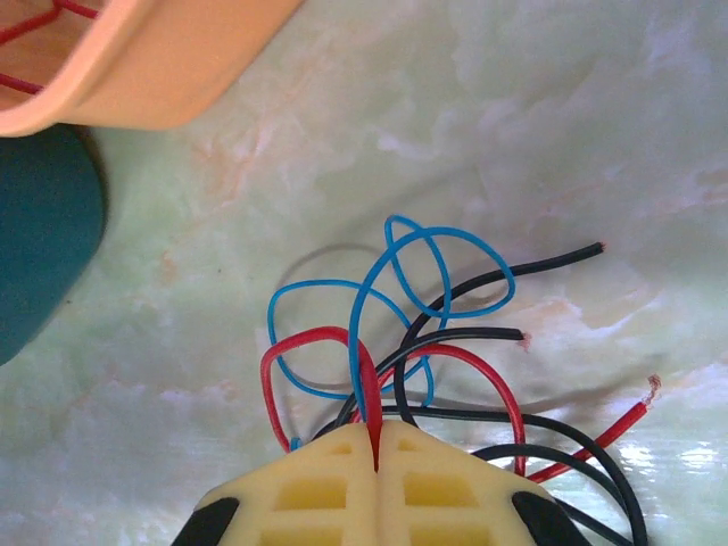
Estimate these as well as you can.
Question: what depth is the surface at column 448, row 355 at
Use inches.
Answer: 6 inches.

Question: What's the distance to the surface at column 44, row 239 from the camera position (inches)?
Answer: 6 inches.

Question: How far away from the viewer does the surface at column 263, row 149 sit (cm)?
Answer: 16 centimetres.

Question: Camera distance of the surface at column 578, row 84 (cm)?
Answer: 13 centimetres.

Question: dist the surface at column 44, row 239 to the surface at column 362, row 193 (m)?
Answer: 0.12 metres.

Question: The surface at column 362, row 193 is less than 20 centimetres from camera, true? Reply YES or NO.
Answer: YES.

